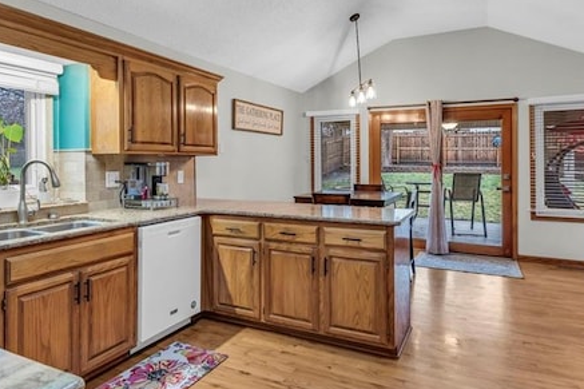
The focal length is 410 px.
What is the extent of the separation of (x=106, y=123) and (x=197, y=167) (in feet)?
4.12

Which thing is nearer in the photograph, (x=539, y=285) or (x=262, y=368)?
(x=262, y=368)

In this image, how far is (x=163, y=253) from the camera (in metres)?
2.87

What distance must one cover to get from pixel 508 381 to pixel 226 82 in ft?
11.8

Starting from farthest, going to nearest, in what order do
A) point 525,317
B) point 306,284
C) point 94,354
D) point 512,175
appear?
1. point 512,175
2. point 525,317
3. point 306,284
4. point 94,354

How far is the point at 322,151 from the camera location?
638 centimetres

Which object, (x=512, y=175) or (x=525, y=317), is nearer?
(x=525, y=317)

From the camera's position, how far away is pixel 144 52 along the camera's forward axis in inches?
116

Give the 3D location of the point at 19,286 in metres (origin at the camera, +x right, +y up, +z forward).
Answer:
(-1.35, -0.45, 2.01)

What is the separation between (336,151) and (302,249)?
358 centimetres

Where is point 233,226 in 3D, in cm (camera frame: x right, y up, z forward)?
(-46, -24, 316)

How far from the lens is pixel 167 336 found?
3.04 m

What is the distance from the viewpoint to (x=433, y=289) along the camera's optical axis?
420 centimetres

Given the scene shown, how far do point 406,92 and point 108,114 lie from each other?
163 inches

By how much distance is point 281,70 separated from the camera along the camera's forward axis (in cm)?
512

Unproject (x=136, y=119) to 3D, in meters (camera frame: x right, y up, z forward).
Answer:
(-1.13, 0.55, 2.93)

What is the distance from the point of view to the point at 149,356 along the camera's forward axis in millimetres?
2749

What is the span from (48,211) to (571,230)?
5456mm

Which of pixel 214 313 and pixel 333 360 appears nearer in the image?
pixel 333 360

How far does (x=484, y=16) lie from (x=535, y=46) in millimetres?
739

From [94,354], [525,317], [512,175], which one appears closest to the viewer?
[94,354]

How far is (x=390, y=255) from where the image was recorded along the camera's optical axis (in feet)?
8.80

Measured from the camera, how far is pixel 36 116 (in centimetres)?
292
